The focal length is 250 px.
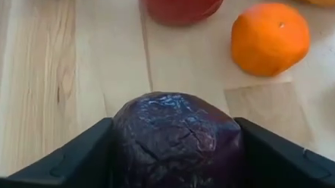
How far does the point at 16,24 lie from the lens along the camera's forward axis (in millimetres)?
156

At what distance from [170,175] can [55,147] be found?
79mm

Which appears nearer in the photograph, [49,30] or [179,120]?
[179,120]

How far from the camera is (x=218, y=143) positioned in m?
0.09

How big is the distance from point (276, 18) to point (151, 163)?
0.354 feet

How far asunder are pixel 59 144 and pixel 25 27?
8.3 cm

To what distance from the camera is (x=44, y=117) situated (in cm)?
13.5

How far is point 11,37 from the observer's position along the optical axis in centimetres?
15.2

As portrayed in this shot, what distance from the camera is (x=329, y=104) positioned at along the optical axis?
0.16m

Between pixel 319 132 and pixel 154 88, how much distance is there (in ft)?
0.34

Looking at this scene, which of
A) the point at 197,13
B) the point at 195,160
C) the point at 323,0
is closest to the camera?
the point at 195,160

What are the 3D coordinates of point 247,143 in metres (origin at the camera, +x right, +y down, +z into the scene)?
(0.029, 0.018, 0.091)

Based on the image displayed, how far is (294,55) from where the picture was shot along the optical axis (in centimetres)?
13.7

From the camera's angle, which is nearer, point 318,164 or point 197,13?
point 318,164

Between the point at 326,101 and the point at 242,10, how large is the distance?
0.08 metres

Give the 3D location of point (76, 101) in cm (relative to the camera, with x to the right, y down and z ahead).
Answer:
(-5.3, 0.5, 14.1)

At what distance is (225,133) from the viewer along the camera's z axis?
0.09m

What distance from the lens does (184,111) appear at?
9.1cm

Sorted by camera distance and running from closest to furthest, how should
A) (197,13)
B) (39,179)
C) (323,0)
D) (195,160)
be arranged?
(39,179)
(195,160)
(197,13)
(323,0)

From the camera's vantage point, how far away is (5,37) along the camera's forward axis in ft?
0.50

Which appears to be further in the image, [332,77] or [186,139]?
[332,77]

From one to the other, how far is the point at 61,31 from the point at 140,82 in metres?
0.06

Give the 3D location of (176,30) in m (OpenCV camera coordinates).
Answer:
(0.006, -0.043, 0.167)
